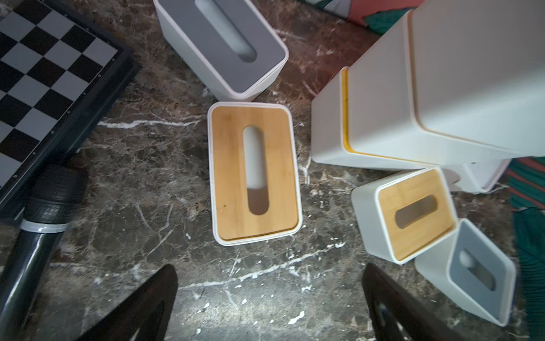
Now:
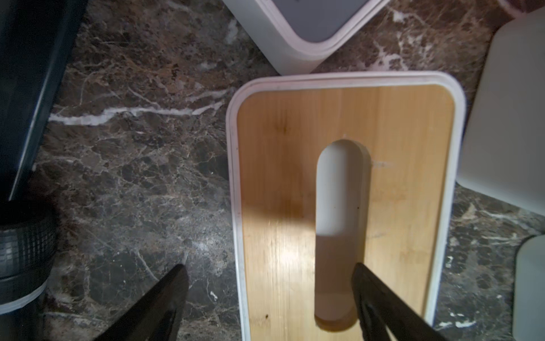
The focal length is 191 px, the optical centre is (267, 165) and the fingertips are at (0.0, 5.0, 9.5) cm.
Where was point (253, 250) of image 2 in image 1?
[218, 168]
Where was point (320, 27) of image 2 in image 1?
[241, 86]
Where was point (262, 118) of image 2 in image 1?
[221, 115]
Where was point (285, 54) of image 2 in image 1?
[228, 97]
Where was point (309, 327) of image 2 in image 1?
[246, 212]
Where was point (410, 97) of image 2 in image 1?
[272, 112]
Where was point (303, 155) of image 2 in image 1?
[237, 129]
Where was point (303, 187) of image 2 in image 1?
[238, 142]
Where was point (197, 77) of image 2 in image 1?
[187, 109]
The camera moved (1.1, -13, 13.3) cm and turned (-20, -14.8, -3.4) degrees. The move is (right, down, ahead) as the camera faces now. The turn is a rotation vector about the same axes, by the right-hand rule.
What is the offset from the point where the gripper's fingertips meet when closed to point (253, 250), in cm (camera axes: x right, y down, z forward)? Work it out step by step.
In image 1: (218, 168)
Lens distortion: small
With the camera's turn undone = (218, 168) rotated by (20, 14.8, 3.4) degrees = (269, 98)
Parallax in y = 98 − 250 = -152 px
Pixels from centre = 98 − 165 = -67 px
Depth = (focal length × move down − pixels from centre × move ahead) / parallax = (191 × (-13) − (-67) × 13.3) / (-152) = (-2483 − (-891.1)) / (-152) = -1591.9 / (-152) = 10.5 cm
Right of the camera ≈ -0.8 cm
Down from the camera ≈ 4.3 cm
From the fingertips = (right, down, depth) − fingertips = (-0.8, 4.3, 10.5) − (0.0, 5.0, 9.5) = (-0.8, -0.7, 1.0) cm
Between the fingers? maybe
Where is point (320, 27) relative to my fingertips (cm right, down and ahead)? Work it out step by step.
In image 1: (241, 86)
Lens distortion: small, but non-square pixels can throw off triangulation
Depth by eye ≈ 8.9 cm
Right of the camera ≈ 2.5 cm
Down from the camera ≈ -6.0 cm
From the fingertips = (right, down, depth) − fingertips = (2.5, -6.0, 8.9) − (0.0, 5.0, 9.5) = (2.5, -11.0, -0.6) cm
Between the fingers? no
